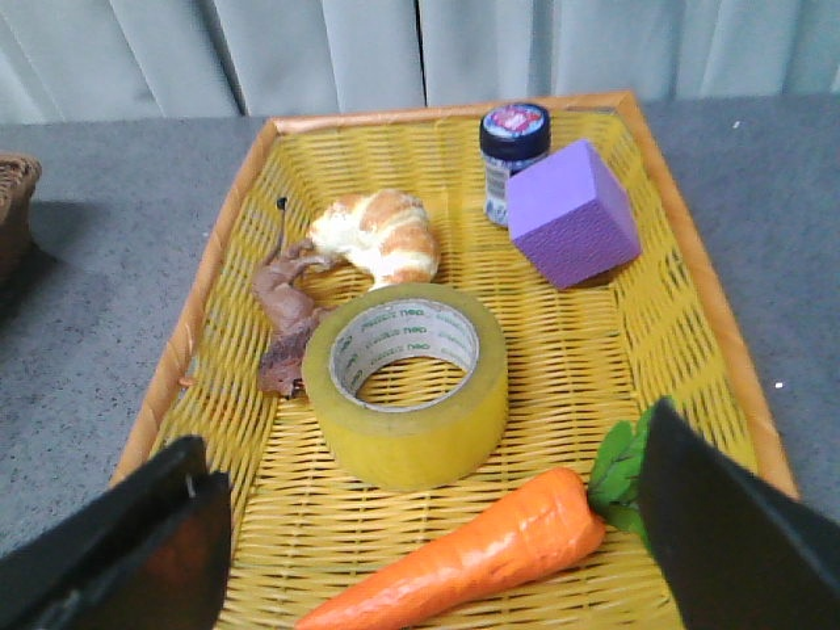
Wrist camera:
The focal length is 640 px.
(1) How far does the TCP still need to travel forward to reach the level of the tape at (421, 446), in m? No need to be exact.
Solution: Roughly 0.17 m ahead of the tips.
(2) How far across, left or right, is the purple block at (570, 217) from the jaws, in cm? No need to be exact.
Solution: About 9 cm to the right, I think.
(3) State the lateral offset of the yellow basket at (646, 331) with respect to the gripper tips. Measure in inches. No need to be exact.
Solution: For the yellow basket at (646, 331): 5 in to the right.
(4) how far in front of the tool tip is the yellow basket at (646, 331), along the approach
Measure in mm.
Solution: 248 mm in the pointing direction.
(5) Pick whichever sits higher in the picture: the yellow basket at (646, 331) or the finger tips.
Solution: In the picture, the yellow basket at (646, 331) appears higher than the finger tips.
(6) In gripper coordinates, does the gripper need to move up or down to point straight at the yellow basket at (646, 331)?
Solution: In the end effector's frame, pointing straight at the yellow basket at (646, 331) requires the gripper to move down.
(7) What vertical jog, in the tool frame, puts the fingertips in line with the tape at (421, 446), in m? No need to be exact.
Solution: The up/down offset of the tape at (421, 446) from the tool axis, in the gripper's own frame, is 0.11 m down.
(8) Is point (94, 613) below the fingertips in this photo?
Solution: Yes.
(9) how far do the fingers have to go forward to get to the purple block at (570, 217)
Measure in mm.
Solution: Looks like 277 mm.
